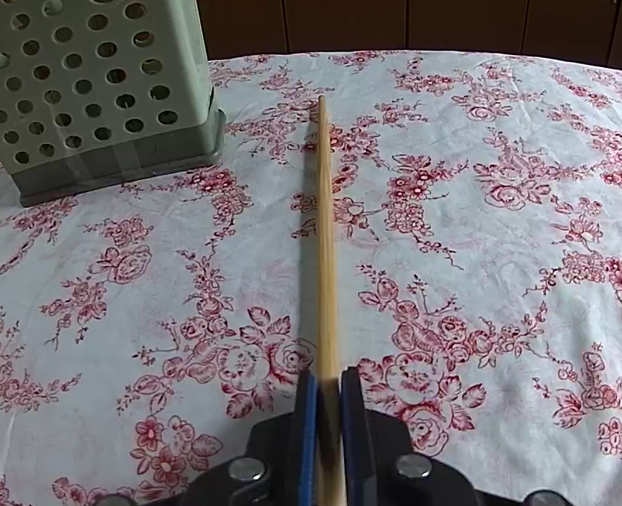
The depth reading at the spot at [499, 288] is 5.8in.
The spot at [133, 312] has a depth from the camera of 6.1in.
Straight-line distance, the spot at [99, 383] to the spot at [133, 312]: 1.2in.
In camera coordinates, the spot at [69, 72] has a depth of 6.6in.
